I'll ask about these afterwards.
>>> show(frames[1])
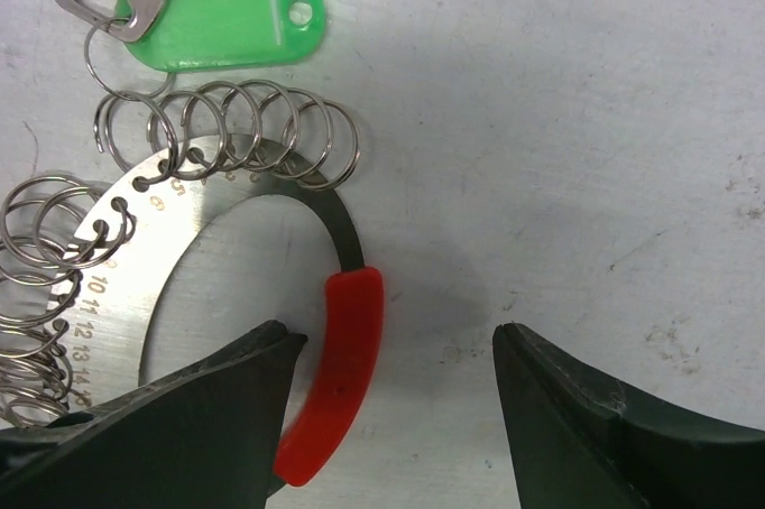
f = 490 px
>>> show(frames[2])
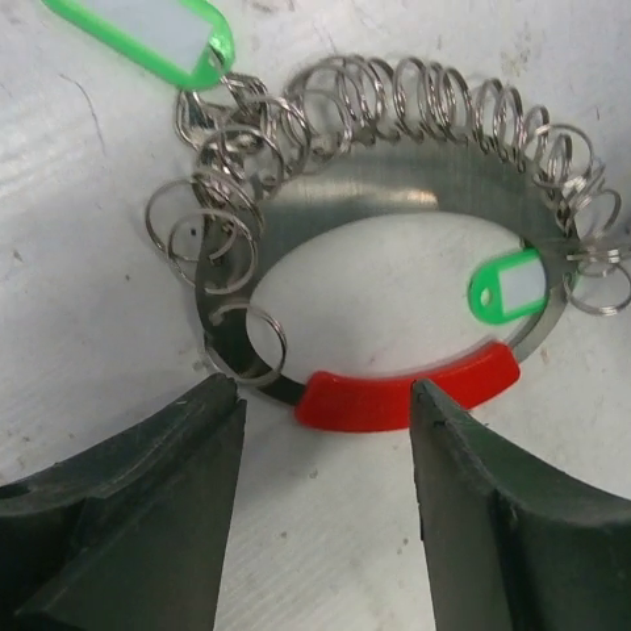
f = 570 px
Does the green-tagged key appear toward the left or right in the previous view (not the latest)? left
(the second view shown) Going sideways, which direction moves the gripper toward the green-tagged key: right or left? right
